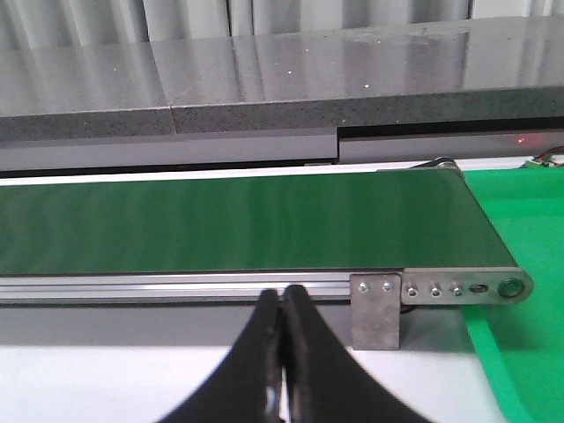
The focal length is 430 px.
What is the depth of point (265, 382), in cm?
7.1
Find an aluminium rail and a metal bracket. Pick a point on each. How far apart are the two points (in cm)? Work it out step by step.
Aluminium rail: at (177, 284), depth ≈ 31.6 cm
Metal bracket: at (379, 308), depth ≈ 30.5 cm
Difference in the image plane ≈ 14.5 cm
Depth difference = 31.6 - 30.5 = 1.1 cm
Distance = √(difference in the image plane² + depth difference²) = √(14.5² + 1.1²) = 14.5 cm
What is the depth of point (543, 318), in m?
0.33
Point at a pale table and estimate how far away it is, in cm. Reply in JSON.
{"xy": [107, 383], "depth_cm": 31.9}
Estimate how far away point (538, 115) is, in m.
0.55
